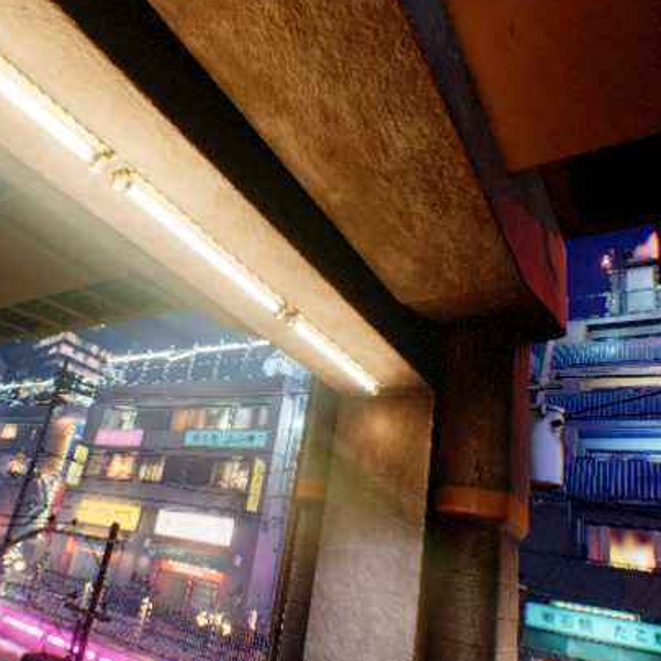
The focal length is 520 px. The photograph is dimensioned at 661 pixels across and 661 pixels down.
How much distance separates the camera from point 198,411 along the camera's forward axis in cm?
2986

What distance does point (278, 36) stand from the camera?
3.68m

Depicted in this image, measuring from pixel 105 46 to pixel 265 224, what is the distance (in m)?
1.77

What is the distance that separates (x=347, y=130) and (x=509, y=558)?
598 centimetres

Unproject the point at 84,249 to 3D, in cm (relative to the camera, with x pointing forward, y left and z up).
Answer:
(816, 400, 129)

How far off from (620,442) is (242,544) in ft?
53.3

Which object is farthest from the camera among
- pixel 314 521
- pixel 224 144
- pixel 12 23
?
pixel 314 521

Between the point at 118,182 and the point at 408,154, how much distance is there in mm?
2340

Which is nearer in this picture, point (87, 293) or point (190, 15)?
point (190, 15)

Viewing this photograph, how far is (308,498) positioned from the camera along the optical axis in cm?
816

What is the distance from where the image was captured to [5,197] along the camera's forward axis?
737cm

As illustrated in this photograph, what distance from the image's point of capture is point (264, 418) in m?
27.3

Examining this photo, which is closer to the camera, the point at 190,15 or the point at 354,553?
the point at 190,15

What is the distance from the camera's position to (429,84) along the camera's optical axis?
12.8 feet

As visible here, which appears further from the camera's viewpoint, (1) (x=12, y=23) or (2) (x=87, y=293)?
(2) (x=87, y=293)

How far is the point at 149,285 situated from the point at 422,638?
30.6ft

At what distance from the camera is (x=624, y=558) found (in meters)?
17.6

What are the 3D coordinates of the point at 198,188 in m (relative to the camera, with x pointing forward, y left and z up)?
(4.20, 1.08, 1.12)

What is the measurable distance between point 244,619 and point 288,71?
2299 centimetres

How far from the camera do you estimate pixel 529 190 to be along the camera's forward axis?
677 cm

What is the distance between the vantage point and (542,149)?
17.9 feet

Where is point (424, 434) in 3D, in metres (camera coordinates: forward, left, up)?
(7.36, -1.26, -1.47)

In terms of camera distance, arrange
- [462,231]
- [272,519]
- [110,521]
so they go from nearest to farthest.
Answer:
[462,231]
[272,519]
[110,521]
